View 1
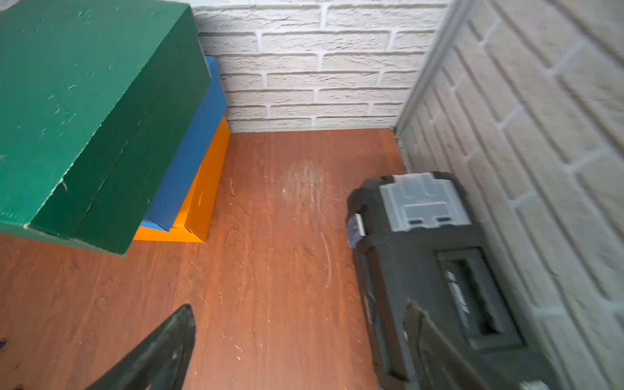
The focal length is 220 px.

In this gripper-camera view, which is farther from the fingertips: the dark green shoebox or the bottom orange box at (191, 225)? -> the bottom orange box
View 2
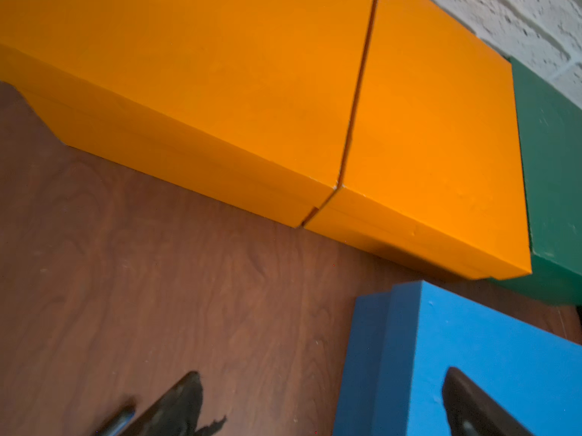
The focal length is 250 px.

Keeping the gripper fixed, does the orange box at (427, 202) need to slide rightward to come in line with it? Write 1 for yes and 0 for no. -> 0
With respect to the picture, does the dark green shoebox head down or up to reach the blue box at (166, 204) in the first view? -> down
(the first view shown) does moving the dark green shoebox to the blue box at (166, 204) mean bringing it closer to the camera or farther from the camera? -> farther
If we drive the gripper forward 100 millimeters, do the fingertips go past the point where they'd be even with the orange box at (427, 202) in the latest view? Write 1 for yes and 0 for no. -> 0
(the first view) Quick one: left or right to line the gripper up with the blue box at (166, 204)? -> left
